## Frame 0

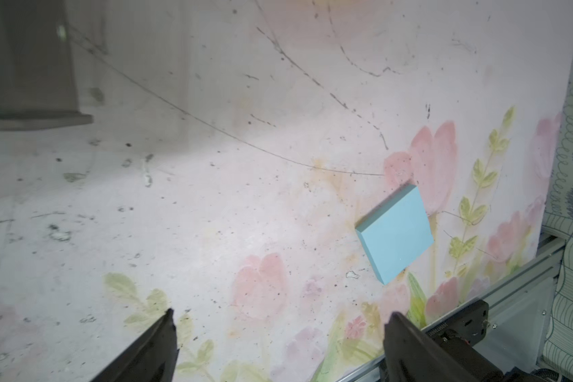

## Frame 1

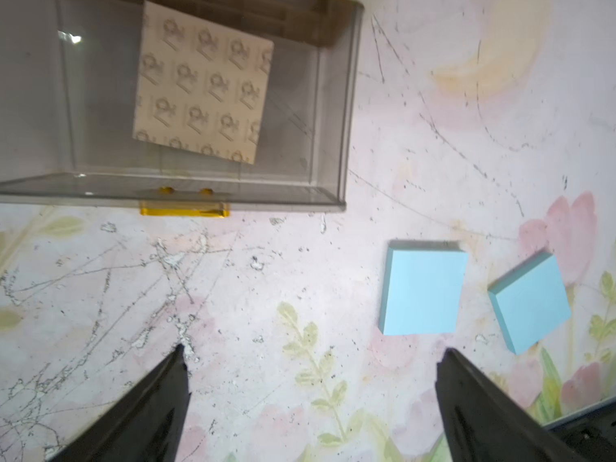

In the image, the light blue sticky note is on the right.
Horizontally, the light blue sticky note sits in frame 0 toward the right.
